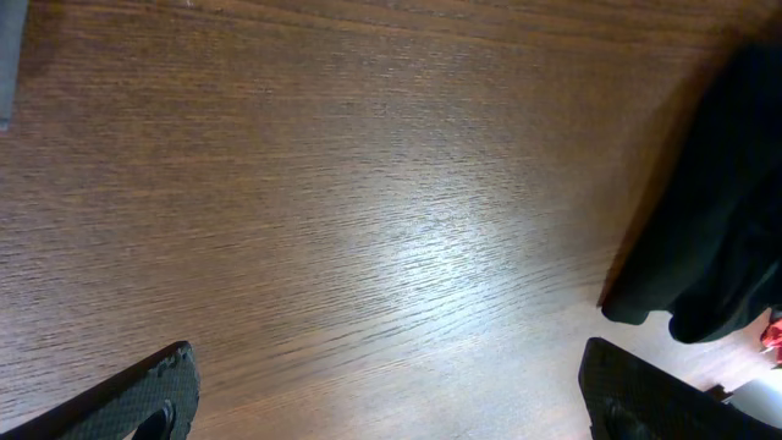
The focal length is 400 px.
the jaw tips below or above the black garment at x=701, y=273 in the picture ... below
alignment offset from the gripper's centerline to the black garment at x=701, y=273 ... right 22.8 cm, down 8.9 cm
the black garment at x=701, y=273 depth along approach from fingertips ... 17.1 cm
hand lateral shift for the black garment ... right 22.8 cm
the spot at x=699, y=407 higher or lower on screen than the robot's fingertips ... lower
